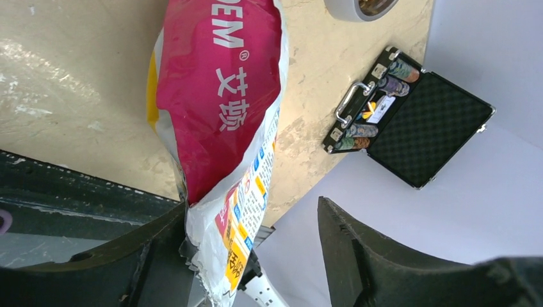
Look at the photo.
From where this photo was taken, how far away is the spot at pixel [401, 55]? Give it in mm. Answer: ~628 mm
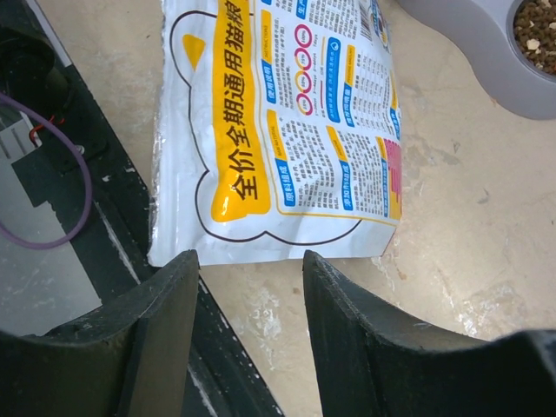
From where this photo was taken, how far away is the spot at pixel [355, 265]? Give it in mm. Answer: ~445 mm
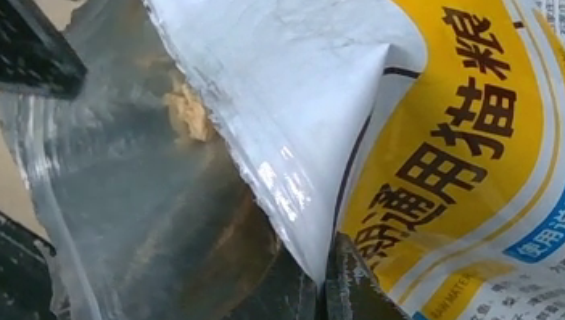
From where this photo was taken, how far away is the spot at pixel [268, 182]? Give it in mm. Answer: ~122 mm
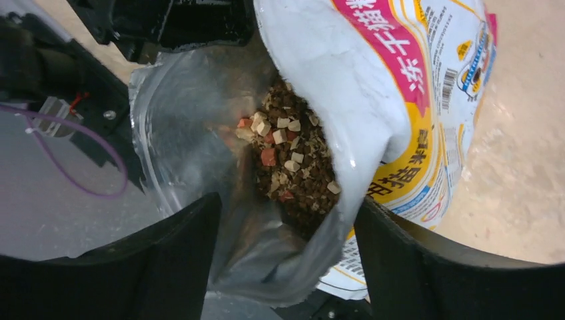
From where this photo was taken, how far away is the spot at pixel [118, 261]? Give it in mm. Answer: ~62 mm
